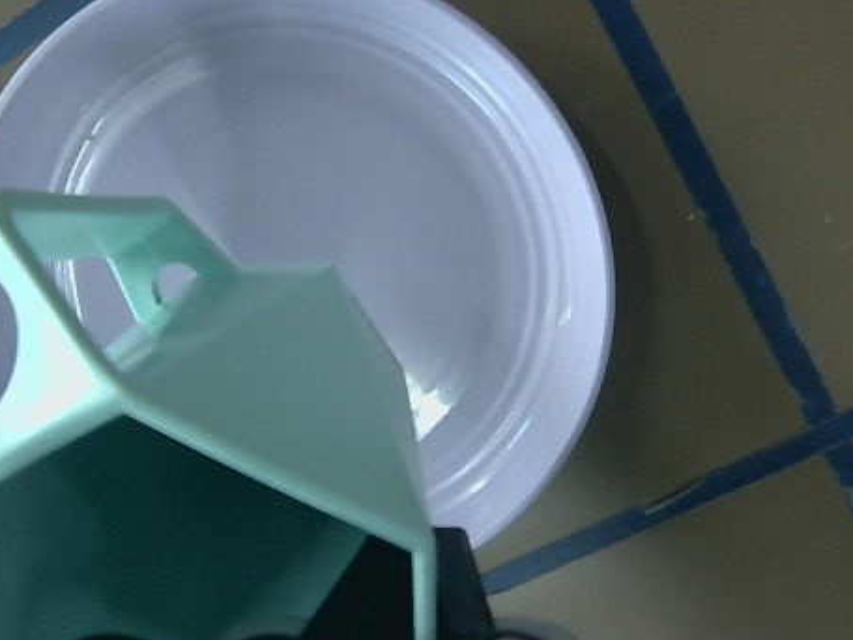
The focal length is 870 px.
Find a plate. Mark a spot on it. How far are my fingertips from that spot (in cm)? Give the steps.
Where the fingertips would meet: pixel (403, 582), depth ~ 16.0 cm
Plate: pixel (520, 231), depth ~ 25.6 cm
Forward = object depth - fingertip depth = 25.6 - 16.0 = 9.6 cm
Right of the fingertips ~ 4.2 cm
Down from the fingertips ~ -6.9 cm
Total distance = sqrt(forward**2 + right**2 + down**2) = sqrt(9.6**2 + 4.2**2 + (-6.9)**2) = 12.5 cm
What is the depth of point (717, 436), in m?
0.276
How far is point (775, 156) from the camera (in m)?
0.251
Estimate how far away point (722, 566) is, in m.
0.287
